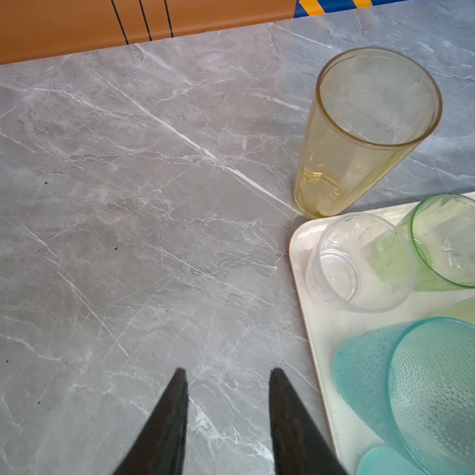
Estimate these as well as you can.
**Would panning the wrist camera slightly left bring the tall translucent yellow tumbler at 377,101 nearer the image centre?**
no

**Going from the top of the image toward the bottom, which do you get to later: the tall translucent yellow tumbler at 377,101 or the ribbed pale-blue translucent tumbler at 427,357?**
the ribbed pale-blue translucent tumbler

